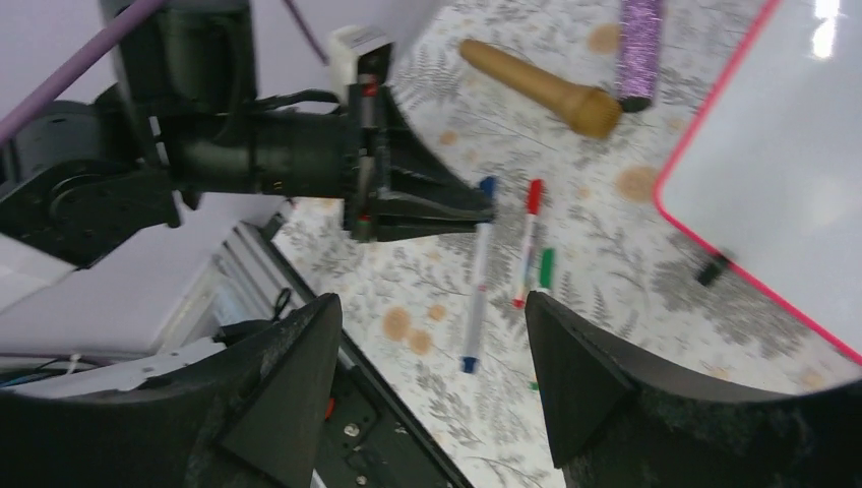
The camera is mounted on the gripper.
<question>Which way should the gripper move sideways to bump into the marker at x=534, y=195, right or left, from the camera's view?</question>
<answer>right</answer>
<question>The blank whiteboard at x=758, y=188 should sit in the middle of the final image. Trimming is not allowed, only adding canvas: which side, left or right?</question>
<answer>right</answer>
